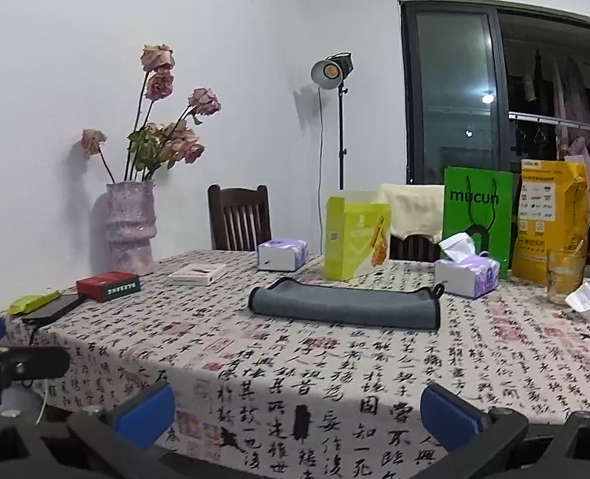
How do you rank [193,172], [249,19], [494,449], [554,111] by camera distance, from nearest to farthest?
1. [494,449]
2. [193,172]
3. [249,19]
4. [554,111]

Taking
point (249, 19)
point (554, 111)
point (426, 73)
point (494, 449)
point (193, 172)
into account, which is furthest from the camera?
point (554, 111)

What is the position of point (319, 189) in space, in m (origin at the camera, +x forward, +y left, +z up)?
(2.285, -0.146, 0.306)

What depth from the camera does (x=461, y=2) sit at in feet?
6.71

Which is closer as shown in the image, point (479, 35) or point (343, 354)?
point (343, 354)

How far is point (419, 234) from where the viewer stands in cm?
173.0

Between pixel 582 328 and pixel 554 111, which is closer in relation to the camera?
pixel 582 328

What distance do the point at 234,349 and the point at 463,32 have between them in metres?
2.60

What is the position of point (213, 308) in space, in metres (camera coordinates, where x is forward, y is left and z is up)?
(0.628, 0.140, -0.116)

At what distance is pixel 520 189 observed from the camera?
2.742 ft

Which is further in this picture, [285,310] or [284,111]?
[284,111]

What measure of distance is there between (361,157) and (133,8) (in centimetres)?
167.3

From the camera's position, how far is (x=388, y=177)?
7.549ft

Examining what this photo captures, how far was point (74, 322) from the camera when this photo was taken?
1.795 feet

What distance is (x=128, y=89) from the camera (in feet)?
3.17

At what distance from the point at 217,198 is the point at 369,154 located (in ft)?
4.09

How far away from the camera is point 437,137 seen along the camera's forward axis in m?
2.34

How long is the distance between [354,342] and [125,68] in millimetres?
979

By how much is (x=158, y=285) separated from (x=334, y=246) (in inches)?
15.75

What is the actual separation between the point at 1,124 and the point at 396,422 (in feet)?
2.94

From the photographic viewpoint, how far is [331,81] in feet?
6.67

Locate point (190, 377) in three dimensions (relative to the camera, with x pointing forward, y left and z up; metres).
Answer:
(0.398, 0.121, -0.154)

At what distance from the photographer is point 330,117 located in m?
2.25
